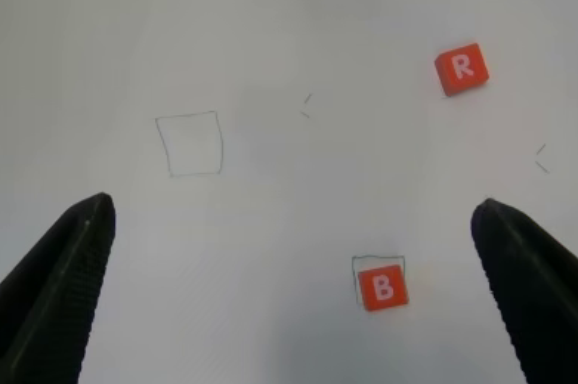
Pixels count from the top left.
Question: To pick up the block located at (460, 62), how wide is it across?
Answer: 3.3 cm.

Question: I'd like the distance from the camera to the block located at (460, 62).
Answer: 35.3 cm.

